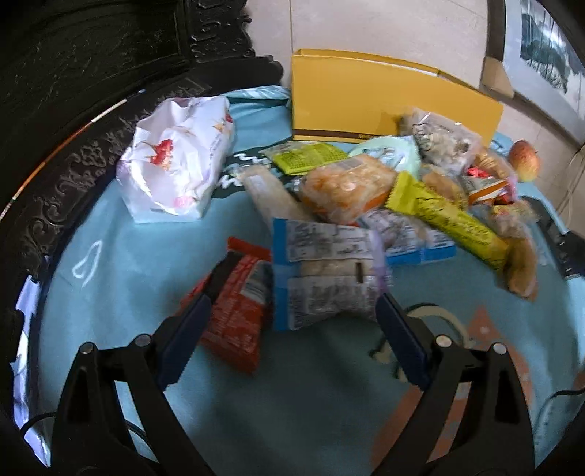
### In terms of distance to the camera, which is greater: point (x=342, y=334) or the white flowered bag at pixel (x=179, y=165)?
The white flowered bag at pixel (x=179, y=165), by depth.

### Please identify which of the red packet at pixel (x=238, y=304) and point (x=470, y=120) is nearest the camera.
The red packet at pixel (x=238, y=304), I think.

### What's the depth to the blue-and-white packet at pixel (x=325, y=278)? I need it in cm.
The depth is 12.9 cm.

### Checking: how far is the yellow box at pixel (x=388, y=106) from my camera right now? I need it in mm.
It's about 233 mm away.

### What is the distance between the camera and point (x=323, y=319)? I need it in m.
Close to 0.136 m.

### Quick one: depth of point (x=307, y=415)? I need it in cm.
Around 9.6 cm.

